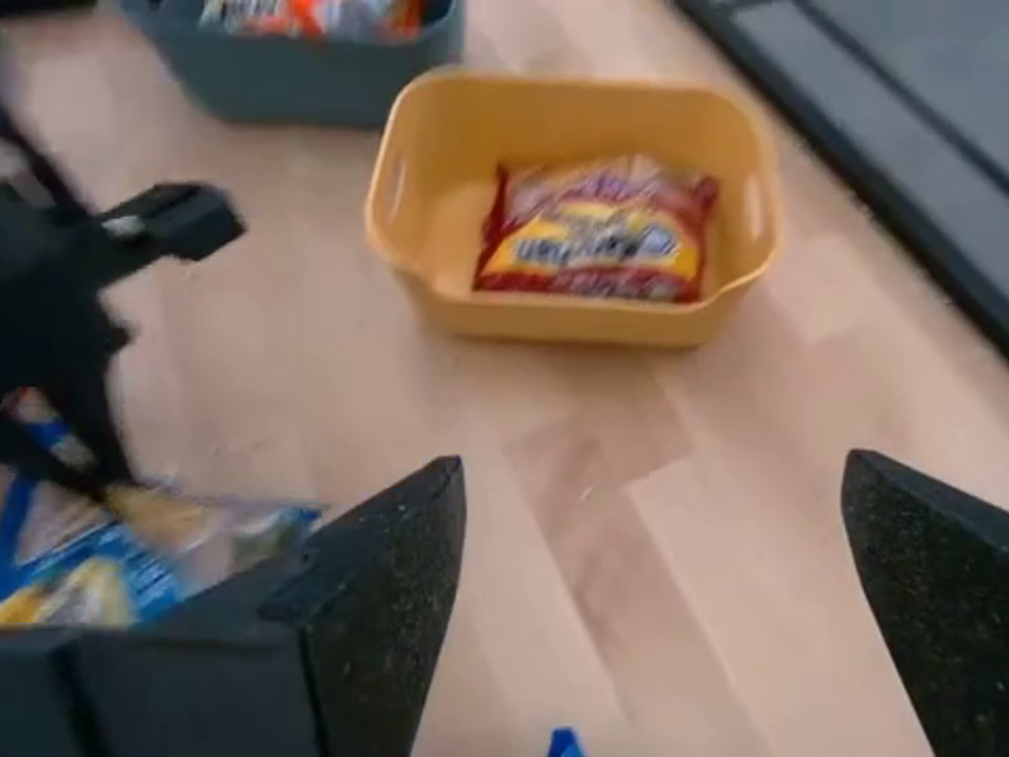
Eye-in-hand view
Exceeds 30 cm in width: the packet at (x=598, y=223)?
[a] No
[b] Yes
a
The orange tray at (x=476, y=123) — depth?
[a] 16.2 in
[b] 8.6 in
a
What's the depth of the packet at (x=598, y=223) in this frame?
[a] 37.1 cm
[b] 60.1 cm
a
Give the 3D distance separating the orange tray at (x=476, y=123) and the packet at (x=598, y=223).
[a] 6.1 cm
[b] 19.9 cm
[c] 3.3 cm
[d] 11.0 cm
d
